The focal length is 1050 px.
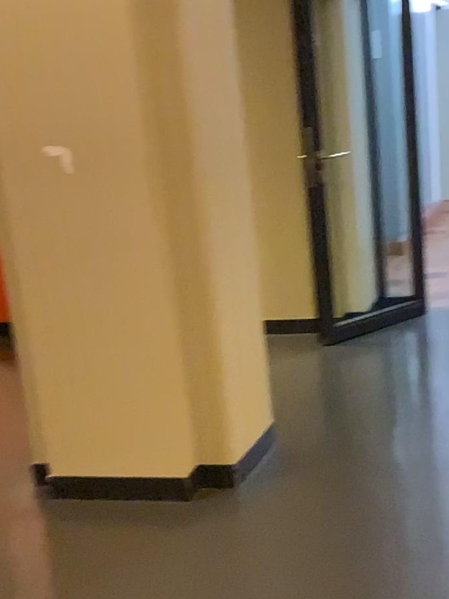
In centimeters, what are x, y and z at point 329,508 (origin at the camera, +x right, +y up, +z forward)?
(36, -72, 360)

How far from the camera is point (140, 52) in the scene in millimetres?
3584

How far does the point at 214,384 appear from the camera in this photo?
3851mm

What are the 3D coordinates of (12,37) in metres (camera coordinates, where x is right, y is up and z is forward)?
(-0.70, 0.86, 3.63)

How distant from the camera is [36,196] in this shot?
12.3 feet

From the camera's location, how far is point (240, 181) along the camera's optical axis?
393cm

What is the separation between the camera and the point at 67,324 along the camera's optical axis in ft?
12.5

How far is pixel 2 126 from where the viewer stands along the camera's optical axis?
374 centimetres

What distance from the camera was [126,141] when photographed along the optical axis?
3.61 m

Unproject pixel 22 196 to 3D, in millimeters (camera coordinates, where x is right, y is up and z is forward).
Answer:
(-697, 354, 3769)

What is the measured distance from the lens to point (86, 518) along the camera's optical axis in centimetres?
373

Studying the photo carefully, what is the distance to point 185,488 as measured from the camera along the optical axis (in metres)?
3.88
